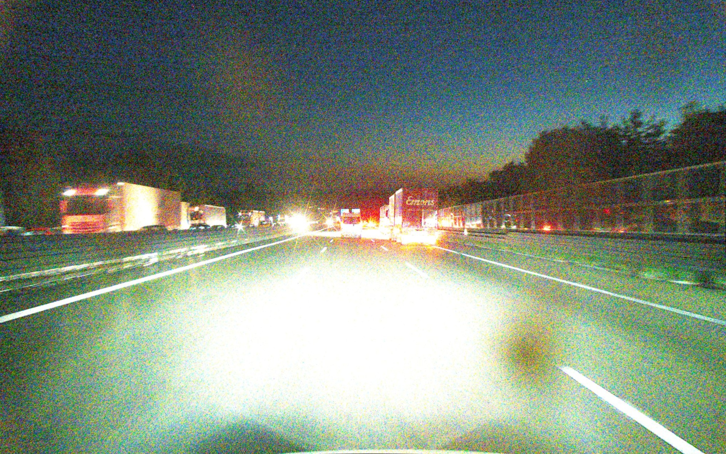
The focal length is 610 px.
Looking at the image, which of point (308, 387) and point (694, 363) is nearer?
point (308, 387)

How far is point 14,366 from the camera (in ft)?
21.1

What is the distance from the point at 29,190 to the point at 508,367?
64.1 metres

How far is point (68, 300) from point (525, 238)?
27194 mm

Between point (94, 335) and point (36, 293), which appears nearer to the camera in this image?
point (94, 335)

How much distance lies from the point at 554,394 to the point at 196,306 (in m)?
7.40

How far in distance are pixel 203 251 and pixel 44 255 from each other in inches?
632

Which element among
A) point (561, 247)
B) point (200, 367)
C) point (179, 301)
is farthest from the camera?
point (561, 247)

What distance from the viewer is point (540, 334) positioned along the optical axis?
8.82 m

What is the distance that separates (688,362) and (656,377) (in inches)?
39.0

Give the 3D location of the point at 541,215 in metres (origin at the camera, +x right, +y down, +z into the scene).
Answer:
(10.55, -0.45, 37.33)

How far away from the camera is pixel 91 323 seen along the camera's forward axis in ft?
30.2

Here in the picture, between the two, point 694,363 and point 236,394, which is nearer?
point 236,394

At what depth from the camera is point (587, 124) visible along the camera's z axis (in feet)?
132

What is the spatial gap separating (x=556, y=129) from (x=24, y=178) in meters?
51.7

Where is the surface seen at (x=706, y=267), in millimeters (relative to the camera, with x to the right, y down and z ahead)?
(9471, 1177, 17134)

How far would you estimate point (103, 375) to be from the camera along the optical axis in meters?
6.14

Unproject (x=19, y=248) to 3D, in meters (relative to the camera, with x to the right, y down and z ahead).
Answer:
(-7.13, 0.49, 12.45)

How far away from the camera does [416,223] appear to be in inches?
1664

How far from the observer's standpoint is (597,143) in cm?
3862

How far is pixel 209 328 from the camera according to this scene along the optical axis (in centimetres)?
892

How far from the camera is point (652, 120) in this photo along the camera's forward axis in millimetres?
45762

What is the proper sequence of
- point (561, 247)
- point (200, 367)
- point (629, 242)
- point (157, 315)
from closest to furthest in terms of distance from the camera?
point (200, 367) < point (157, 315) < point (629, 242) < point (561, 247)
